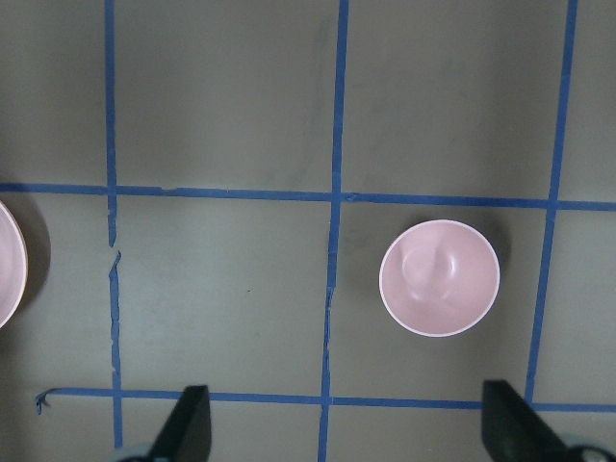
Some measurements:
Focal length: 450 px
I want to know how far the spot at column 31, row 159 is from the camera. I need it in meters. I'd say 0.477 meters.
I want to know how far the spot at column 283, row 21 is from the camera. I need it in meters. I'd say 0.456 meters.
I want to know how far the spot at column 570, row 231 is from the camera. I need it in meters. I'd say 0.487 meters.
I want to know how far the spot at column 362, row 191 is from the camera. I need it in meters. I'd say 0.482 meters.
I want to know how far the spot at column 435, row 295 is from the camera. I need it in meters. I'd say 0.500 meters.
I want to know how far the spot at column 15, row 265 is from the camera. I need it in meters. I'd say 0.483 meters.
Is distance camera to the spot at column 301, row 75 smaller than 0.23 meters? Answer yes or no. No
